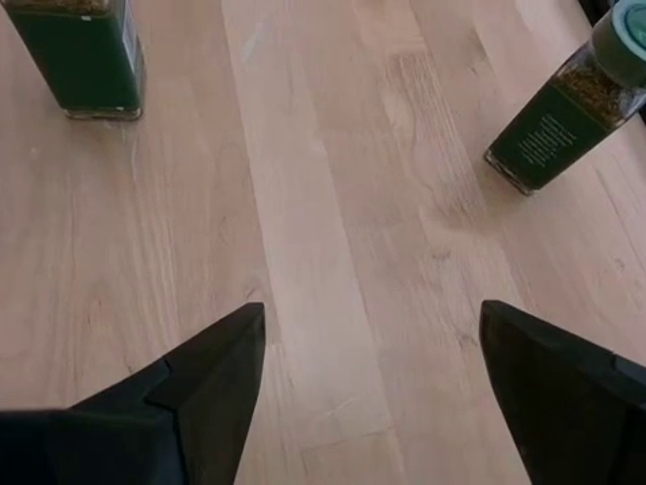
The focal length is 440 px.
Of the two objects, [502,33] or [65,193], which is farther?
[502,33]

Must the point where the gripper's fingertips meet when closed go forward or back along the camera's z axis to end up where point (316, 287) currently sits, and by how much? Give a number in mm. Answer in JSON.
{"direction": "forward", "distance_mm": 122}

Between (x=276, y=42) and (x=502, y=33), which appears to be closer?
(x=276, y=42)

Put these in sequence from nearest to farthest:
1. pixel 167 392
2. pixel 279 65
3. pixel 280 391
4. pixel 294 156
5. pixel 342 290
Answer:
1. pixel 167 392
2. pixel 280 391
3. pixel 342 290
4. pixel 294 156
5. pixel 279 65

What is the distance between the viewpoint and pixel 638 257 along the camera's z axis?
0.905 ft

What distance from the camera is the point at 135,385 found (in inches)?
2.57

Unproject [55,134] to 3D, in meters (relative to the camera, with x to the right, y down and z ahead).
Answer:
(-0.145, -0.059, 0.238)

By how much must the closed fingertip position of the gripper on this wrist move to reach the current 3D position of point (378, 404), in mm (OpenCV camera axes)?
(15, 61, 105)

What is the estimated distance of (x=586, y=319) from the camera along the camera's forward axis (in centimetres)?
25.2

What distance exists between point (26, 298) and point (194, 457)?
0.596ft

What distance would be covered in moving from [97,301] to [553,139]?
25.2 cm

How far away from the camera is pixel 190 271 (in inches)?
8.77

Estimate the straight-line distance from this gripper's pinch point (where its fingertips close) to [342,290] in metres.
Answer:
0.12

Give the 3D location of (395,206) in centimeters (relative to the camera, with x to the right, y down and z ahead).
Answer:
(4.3, -2.1, 25.8)

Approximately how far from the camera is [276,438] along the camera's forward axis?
20.0 centimetres

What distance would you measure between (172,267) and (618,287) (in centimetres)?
26.2

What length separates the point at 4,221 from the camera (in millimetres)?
216

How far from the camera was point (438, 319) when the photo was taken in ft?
0.78

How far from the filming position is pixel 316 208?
249 mm

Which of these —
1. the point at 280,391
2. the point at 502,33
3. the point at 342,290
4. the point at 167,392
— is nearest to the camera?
the point at 167,392

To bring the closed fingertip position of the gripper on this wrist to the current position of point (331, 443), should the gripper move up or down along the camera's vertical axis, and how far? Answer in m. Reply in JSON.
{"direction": "down", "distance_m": 0.075}

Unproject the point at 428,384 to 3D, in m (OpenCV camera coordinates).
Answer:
(0.054, 0.073, 0.222)

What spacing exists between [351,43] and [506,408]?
0.898ft

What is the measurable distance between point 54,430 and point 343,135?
25.0cm

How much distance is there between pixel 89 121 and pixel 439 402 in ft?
0.79

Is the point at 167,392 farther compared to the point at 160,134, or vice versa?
the point at 160,134

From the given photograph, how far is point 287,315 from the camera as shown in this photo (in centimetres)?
22.3
